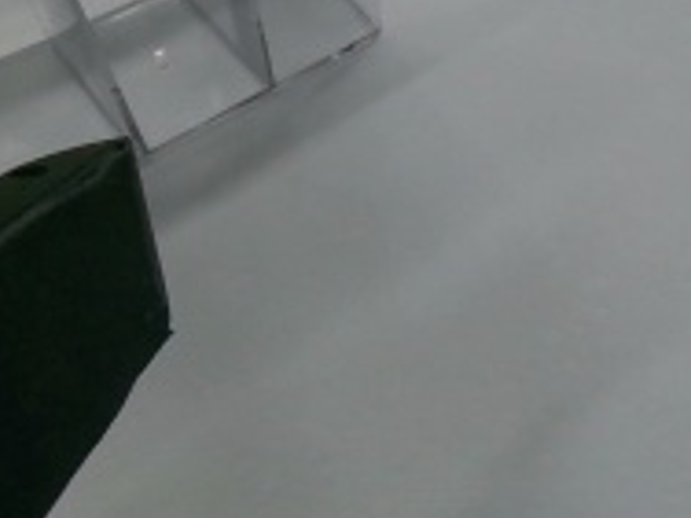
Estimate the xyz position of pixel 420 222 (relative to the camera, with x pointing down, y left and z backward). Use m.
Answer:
(-0.010, -0.022, -0.224)

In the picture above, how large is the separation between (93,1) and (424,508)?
0.137m

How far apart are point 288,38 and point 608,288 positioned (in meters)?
0.116

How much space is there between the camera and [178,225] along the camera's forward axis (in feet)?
0.751

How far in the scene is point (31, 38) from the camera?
0.635ft

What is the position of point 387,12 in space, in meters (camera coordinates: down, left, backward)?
(-0.082, -0.015, -0.265)

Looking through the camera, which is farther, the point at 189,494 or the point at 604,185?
the point at 604,185

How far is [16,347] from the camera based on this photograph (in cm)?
7.3

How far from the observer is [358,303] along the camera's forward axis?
213 mm

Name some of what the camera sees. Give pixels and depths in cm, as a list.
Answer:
- box (75,9): 19.2 cm

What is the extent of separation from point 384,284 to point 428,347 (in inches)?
0.85

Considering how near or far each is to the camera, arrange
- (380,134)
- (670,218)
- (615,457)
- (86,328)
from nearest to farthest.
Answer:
(86,328) → (615,457) → (670,218) → (380,134)

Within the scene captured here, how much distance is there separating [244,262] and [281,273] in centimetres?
1.0

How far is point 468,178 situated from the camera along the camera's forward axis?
23.0 centimetres

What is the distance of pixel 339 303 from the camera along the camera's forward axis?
21.3 centimetres

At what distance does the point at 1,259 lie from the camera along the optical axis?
71 mm

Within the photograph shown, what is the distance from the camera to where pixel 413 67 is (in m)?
0.252

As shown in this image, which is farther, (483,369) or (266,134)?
(266,134)
